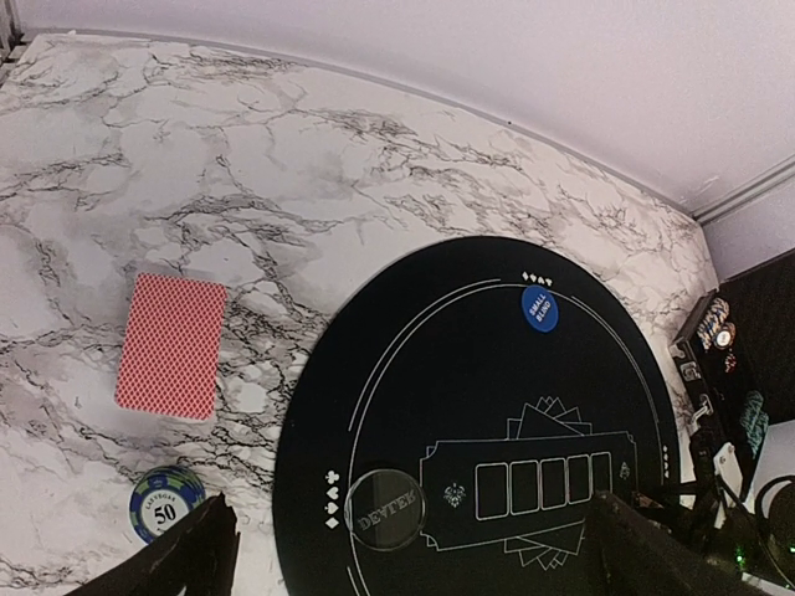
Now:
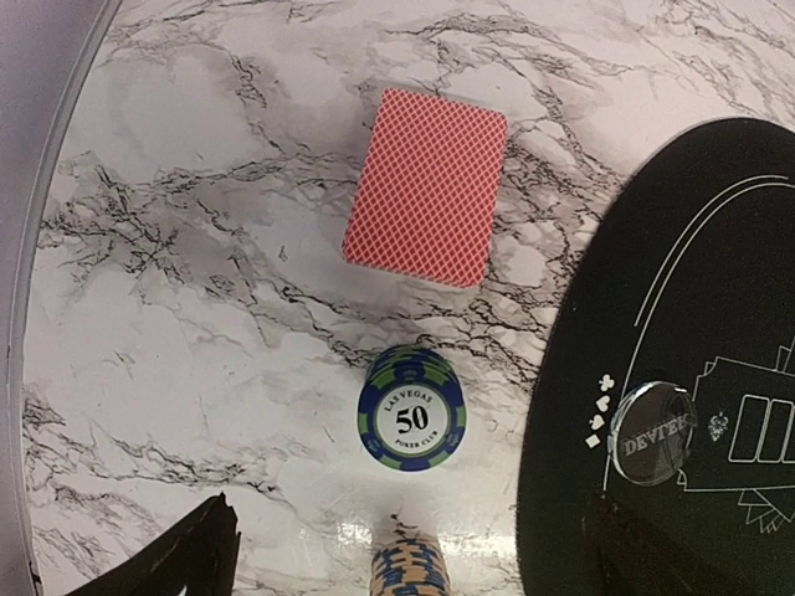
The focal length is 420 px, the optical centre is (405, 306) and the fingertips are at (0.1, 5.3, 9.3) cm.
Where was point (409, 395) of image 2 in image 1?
[160, 497]
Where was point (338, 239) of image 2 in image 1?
[113, 390]
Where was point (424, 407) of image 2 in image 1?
[171, 505]
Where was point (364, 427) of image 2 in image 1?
[135, 521]
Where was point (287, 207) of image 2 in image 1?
[78, 367]
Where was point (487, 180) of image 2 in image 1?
[211, 339]
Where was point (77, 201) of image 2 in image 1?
out of view
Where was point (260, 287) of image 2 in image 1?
[64, 428]
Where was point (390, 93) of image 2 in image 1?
[142, 277]
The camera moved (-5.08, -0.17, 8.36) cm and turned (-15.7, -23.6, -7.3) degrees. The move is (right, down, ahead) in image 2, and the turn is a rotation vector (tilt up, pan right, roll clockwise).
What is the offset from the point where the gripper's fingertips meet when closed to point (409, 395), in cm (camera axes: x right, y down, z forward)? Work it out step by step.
Match in image 1: (160, 497)
Lens distortion: too large to triangulate
Depth by eye ≈ 14.8 cm
Right of the camera = (x - centre x) · depth / focal length = (409 - 405) · 14.8 / 420 = 0.1 cm
Down from the camera = (y - centre y) · depth / focal length = (395 - 306) · 14.8 / 420 = 3.1 cm
Offset = (right, down, depth) - fingertips = (0.1, 3.1, 14.8) - (0.1, 5.3, 9.3) = (0.0, -2.2, 5.5) cm
Would closing now pinch that exact spot? no
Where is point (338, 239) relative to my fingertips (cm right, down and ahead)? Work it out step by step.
Match in image 1: (113, 390)
Lens distortion: too large to triangulate
Depth by eye ≈ 20.3 cm
Right of the camera = (x - centre x) · depth / focal length = (338 - 405) · 20.3 / 420 = -3.2 cm
Down from the camera = (y - centre y) · depth / focal length = (239 - 306) · 20.3 / 420 = -3.2 cm
Offset = (right, down, depth) - fingertips = (-3.2, -3.2, 20.3) - (0.1, 5.3, 9.3) = (-3.3, -8.5, 11.0) cm
Would closing now pinch that exact spot? no
